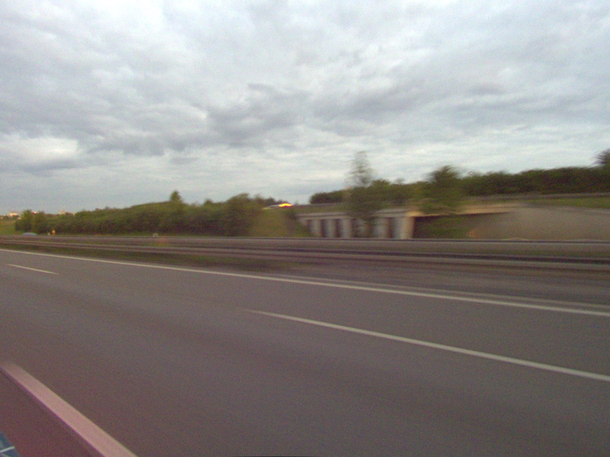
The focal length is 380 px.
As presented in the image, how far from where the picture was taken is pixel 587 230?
4647 centimetres

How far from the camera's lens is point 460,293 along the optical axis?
9.09m

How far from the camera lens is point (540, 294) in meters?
8.77

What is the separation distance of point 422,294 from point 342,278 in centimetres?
329

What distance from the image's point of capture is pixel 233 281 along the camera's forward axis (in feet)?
38.0

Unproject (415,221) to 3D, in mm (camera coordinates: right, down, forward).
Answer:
(17930, -1211, 63883)

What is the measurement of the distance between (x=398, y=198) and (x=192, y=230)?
3732 centimetres

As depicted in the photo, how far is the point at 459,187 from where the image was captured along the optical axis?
119 feet

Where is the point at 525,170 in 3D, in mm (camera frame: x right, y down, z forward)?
(36894, -9564, 66716)

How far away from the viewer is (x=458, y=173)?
35.9 metres

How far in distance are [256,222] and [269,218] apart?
311cm

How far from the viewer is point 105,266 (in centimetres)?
1748

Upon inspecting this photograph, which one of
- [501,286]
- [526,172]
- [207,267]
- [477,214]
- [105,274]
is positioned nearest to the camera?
[501,286]

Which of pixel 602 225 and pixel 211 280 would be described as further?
pixel 602 225

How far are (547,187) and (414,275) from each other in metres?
64.3

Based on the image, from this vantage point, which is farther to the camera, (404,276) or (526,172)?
(526,172)

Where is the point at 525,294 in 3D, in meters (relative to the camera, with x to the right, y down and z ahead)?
(4.92, 1.45, 8.93)

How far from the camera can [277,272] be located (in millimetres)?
13720

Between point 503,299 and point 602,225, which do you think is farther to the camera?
point 602,225

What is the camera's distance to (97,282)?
1157cm

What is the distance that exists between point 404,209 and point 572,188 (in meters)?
30.1

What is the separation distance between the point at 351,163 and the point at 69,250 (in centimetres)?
2850

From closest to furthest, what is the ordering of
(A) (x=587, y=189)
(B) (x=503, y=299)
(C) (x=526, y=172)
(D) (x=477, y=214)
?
(B) (x=503, y=299)
(D) (x=477, y=214)
(A) (x=587, y=189)
(C) (x=526, y=172)
